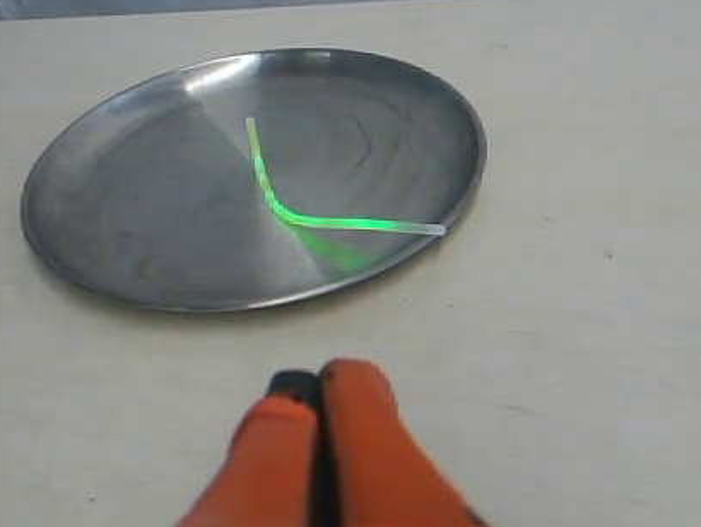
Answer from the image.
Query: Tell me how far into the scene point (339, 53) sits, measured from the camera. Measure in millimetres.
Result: ~553 mm
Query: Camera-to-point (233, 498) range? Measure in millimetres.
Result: ~84 mm
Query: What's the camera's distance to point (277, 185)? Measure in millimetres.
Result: ~462 mm
